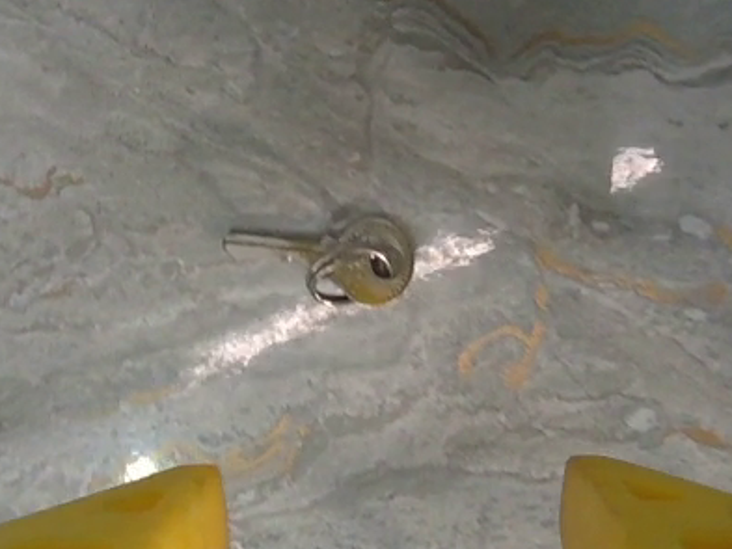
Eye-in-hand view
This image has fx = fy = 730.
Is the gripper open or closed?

The gripper is open, with its two fingers well apart.

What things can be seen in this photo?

A metal key with a small ring and two yellow gripper fingers can be seen over a grey, marble-patterned surface.

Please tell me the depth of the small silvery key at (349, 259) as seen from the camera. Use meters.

About 0.129 meters from the camera.

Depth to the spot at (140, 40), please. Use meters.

About 0.116 meters from the camera.

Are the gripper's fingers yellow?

Yes, the gripper's fingers are yellow.

